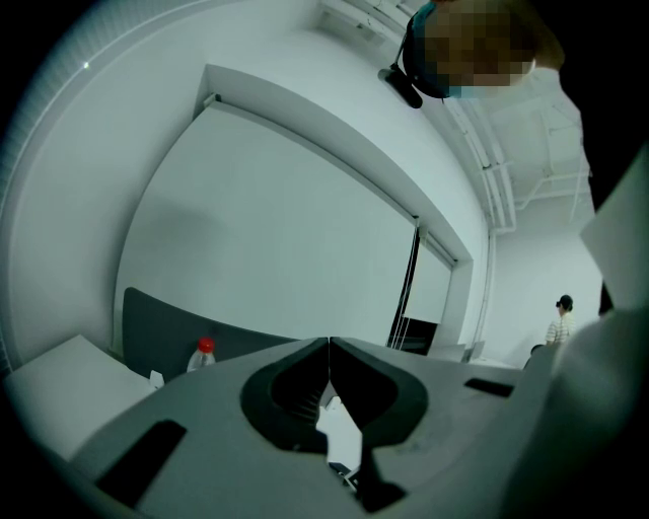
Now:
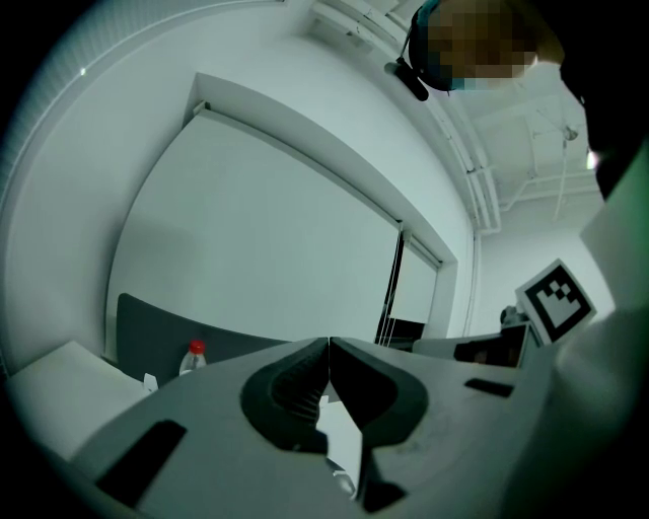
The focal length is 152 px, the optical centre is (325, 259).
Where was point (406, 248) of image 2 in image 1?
[421, 245]
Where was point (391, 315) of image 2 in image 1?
[405, 314]
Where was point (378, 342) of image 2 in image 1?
[392, 341]
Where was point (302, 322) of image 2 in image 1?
[316, 320]
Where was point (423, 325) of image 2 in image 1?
[436, 326]
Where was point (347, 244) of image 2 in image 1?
[363, 240]
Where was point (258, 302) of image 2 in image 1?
[270, 298]
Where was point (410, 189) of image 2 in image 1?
[427, 183]
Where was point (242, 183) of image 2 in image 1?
[256, 175]
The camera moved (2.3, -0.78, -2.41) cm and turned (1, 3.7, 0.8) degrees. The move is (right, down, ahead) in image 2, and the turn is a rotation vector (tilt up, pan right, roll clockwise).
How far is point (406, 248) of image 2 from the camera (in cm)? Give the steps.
Same point in image 1: (421, 245)
Lens distortion: too large to triangulate
Depth by eye ≈ 103.2 cm
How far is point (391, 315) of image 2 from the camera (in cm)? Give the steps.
Same point in image 1: (405, 314)
Lens distortion: too large to triangulate
Depth by eye ≈ 94.0 cm
